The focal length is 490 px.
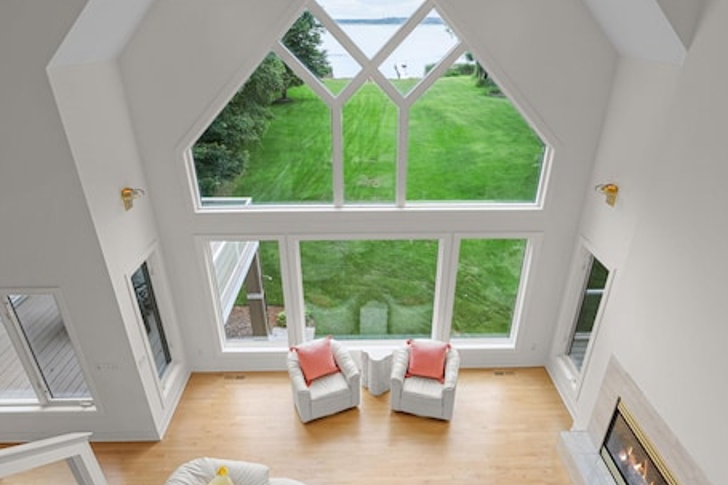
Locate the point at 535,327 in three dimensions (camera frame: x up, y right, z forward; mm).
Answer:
(-1177, 2359, 6699)

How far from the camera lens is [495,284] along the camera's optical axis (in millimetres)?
6599

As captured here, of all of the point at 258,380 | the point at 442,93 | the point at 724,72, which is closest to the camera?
the point at 724,72

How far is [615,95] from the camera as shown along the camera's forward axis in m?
5.17

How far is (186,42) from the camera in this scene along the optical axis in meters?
4.98

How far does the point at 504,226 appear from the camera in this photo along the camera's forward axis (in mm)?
6062

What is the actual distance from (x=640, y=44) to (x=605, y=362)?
125 inches

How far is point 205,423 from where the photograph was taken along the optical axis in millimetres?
6035

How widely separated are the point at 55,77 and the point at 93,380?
3.24 meters

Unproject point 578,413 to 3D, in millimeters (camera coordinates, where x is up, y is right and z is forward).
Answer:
(-2089, 2606, 5874)

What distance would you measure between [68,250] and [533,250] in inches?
205

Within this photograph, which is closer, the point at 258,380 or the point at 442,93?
the point at 442,93

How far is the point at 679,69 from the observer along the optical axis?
411 cm

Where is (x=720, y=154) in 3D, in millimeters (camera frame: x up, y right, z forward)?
(638, 2605, 3590)

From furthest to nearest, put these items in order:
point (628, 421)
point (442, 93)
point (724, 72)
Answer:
point (442, 93) > point (628, 421) > point (724, 72)

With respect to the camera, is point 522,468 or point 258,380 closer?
point 522,468

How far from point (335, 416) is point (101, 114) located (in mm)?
4252

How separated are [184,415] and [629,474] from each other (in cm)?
508

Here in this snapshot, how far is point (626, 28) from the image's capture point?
14.9 ft

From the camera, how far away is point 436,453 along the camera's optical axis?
18.3ft

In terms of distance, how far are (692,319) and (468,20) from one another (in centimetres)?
346

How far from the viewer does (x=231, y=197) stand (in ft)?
19.5

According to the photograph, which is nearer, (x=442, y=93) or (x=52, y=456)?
(x=52, y=456)
